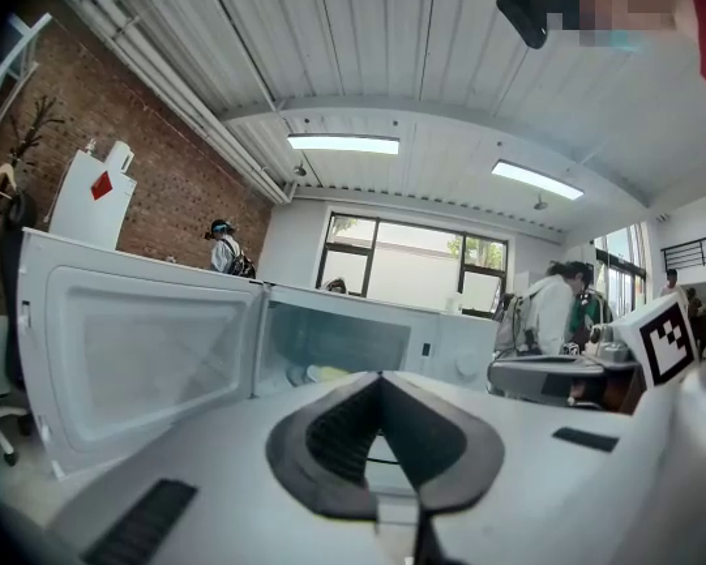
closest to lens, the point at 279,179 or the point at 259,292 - The point at 259,292.
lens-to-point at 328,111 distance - 1.45 m.
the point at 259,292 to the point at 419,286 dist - 3.21 m.
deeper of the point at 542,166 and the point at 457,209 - The point at 457,209.
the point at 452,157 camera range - 1.86 m.
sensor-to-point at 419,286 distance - 3.26 m.
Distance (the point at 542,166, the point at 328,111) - 2.39 m.
